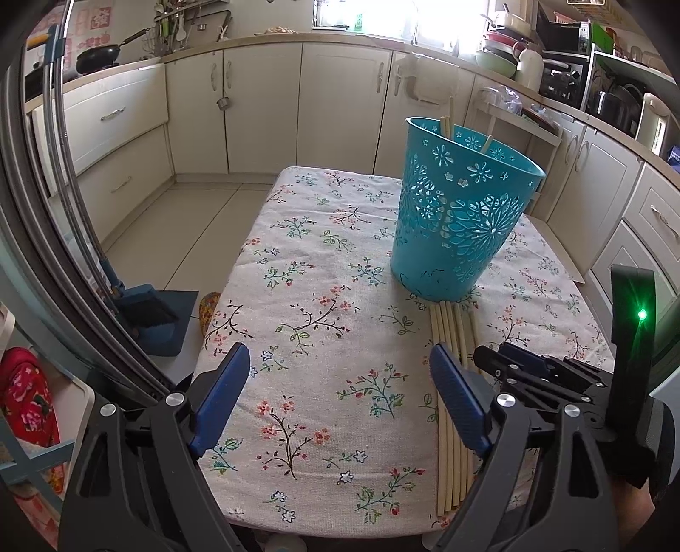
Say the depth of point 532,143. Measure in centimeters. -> 86.8
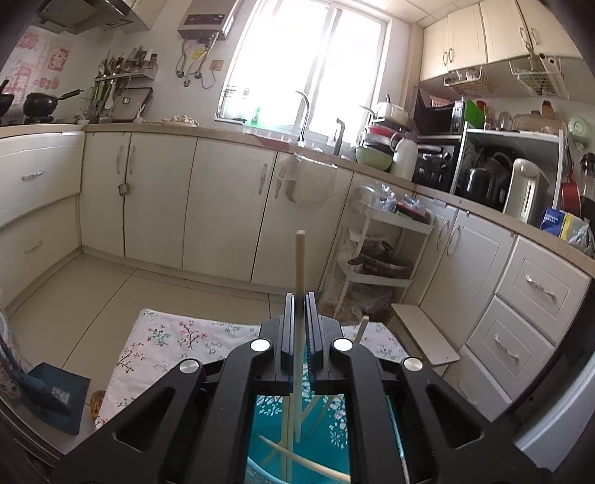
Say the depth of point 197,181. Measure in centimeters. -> 94.8
